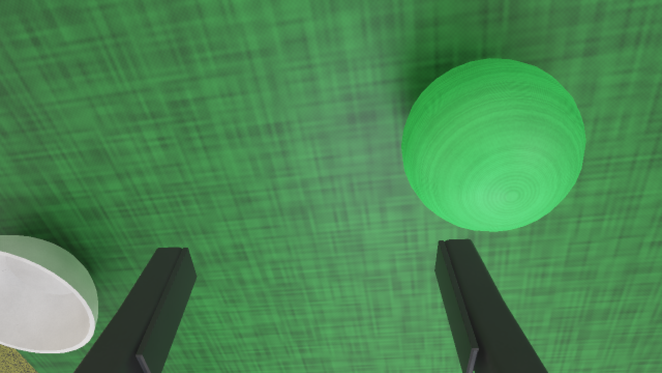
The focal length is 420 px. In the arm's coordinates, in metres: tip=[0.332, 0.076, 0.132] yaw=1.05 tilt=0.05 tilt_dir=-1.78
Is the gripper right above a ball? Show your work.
Ball: at (493, 145)
Going straight down, the gripper lands at: (331, 120)
Offset right in the image ≈ 0.060 m
Offset up in the image ≈ 0.020 m, ignoring height (the point only appears below the landing spot because of the viewpoint)
Image right, in the arm's axes = (cos(yaw), sin(yaw)) = (cos(1.05), sin(1.05)) = (0.498, 0.867)
Image up, in the arm's axes = (-sin(yaw), cos(yaw)) = (-0.867, 0.498)
Move = offset right · image right + offset up · image up = 0.060 · (0.498, 0.867) + 0.020 · (-0.867, 0.498) = (0.013, 0.062) m
Goal = tip + move = (0.332, 0.076) + (0.013, 0.062) = (0.345, 0.138) m
Distance to move = √(0.013² + 0.062²) = 0.063 m
Lined up (within 0.02 m)? 0.063 ≥ 0.02, so no
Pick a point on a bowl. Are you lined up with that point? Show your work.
Bowl: at (43, 298)
Going straight down, the gripper lands at: (331, 120)
Offset right in the image ≈ -0.205 m
Offset up in the image ≈ -0.131 m
Image right, in the arm's axes = (cos(yaw), sin(yaw)) = (cos(1.05), sin(1.05)) = (0.498, 0.867)
Image up, in the arm's axes = (-sin(yaw), cos(yaw)) = (-0.867, 0.498)
Move = offset right · image right + offset up · image up = -0.205 · (0.498, 0.867) + (-0.131) · (-0.867, 0.498) = (0.011, -0.243) m
Goal = tip + move = (0.332, 0.076) + (0.011, -0.243) = (0.343, -0.167) m
Distance to move = √(0.011² + (-0.243)²) = 0.243 m
Lined up (within 0.02 m)? 0.243 ≥ 0.02, so no
